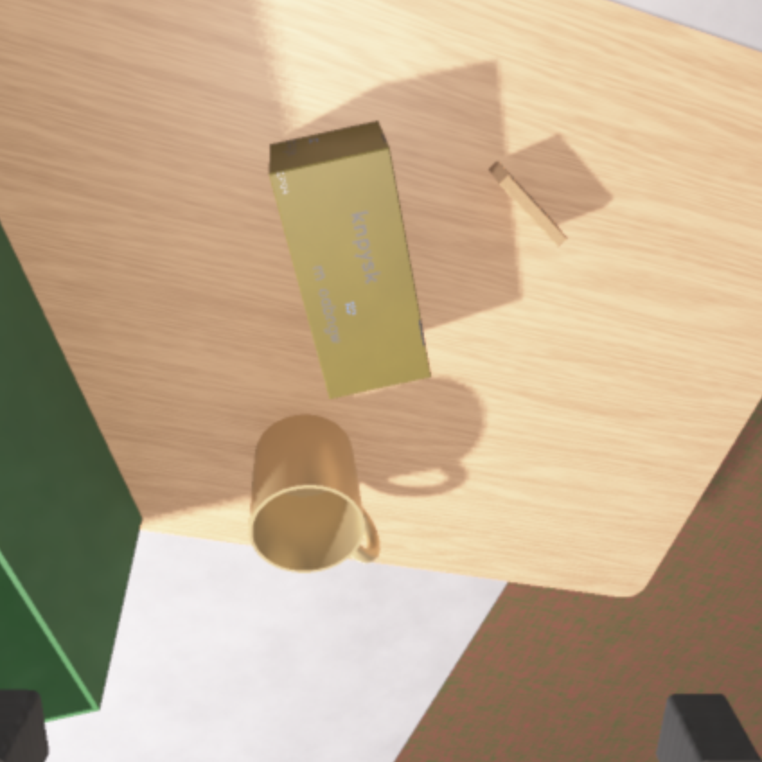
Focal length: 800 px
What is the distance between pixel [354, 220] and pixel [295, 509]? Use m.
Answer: 0.233 m.
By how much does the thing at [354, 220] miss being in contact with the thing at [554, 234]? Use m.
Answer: 0.059 m.
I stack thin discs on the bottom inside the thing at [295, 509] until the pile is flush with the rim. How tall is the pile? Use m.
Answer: 0.074 m.
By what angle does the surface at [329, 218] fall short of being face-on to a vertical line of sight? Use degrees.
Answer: 0 degrees.
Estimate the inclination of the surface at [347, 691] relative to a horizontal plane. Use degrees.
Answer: 0 degrees.
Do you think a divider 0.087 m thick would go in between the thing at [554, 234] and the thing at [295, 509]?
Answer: Yes.
